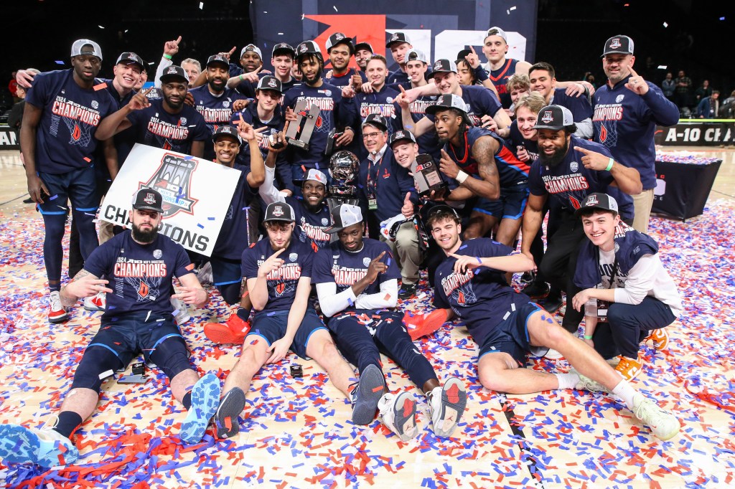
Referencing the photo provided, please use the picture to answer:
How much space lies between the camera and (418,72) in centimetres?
559

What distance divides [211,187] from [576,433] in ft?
12.5

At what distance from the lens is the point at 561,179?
4082mm

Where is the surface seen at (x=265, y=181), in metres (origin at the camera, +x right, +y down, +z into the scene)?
(-1.06, -0.65, 4.99)

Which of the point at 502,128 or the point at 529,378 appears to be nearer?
the point at 529,378

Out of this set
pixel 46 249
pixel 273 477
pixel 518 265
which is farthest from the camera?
pixel 46 249

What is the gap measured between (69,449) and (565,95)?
5.41m

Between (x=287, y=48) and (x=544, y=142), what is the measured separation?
3275 mm

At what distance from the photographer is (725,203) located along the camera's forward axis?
29.1 ft

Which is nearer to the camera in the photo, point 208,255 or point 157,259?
point 157,259

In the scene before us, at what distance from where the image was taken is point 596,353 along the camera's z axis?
3.13 metres

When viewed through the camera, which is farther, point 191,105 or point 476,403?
point 191,105

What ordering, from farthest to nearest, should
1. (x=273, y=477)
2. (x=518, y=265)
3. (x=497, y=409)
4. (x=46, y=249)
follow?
(x=46, y=249) → (x=518, y=265) → (x=497, y=409) → (x=273, y=477)

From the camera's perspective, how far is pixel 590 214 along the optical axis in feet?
11.6

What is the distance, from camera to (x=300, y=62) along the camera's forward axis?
18.1 feet

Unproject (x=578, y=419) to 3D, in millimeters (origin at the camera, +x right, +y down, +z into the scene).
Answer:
(1339, 1112, 3057)

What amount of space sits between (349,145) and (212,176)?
1.60m

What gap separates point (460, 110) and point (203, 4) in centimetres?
1940

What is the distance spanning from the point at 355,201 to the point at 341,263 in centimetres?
106

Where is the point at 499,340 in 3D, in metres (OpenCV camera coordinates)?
(0.99, 0.72, 3.62)

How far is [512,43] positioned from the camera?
1079 cm

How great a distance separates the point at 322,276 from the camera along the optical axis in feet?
13.0

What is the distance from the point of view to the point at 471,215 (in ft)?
16.7
